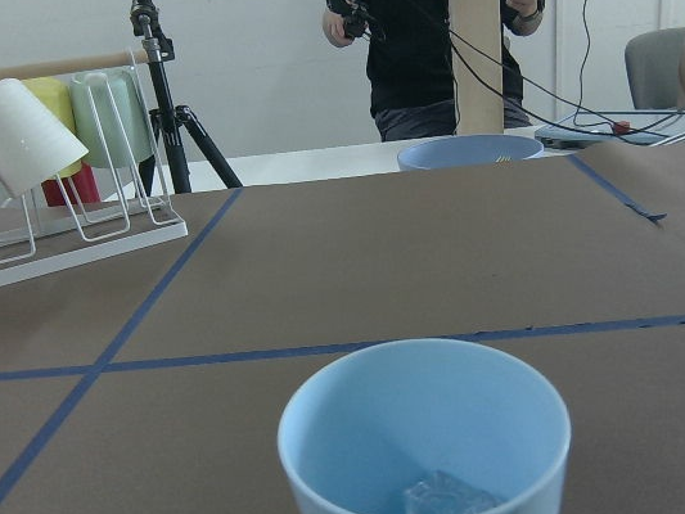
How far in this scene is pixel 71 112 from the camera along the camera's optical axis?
0.571 m

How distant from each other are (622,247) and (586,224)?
5.6 centimetres

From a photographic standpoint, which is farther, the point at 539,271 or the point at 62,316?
the point at 62,316

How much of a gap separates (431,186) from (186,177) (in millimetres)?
392

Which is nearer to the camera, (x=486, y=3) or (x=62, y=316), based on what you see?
(x=62, y=316)

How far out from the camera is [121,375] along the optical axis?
1.207 ft

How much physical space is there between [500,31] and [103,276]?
3.215 feet

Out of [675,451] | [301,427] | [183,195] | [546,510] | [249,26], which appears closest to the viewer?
[546,510]

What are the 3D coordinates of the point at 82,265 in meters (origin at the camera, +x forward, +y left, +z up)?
(0.556, 0.236, -0.008)

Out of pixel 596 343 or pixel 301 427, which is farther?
pixel 596 343

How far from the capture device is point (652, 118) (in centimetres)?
113.8

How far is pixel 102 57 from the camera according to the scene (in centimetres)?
56.9

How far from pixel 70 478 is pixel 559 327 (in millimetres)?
274

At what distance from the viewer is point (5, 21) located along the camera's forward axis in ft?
7.919

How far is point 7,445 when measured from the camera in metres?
0.318

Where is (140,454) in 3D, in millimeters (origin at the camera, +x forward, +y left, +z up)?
(298, 99, -97)

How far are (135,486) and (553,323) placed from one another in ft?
0.803

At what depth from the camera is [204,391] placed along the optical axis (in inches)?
13.38

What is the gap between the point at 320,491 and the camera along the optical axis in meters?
0.172

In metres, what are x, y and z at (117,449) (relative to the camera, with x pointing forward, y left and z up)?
(0.303, 0.112, -0.096)

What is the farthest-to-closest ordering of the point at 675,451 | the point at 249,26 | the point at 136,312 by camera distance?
1. the point at 249,26
2. the point at 136,312
3. the point at 675,451

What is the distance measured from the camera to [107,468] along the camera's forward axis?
29.1cm

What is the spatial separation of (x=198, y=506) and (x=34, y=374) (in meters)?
0.184
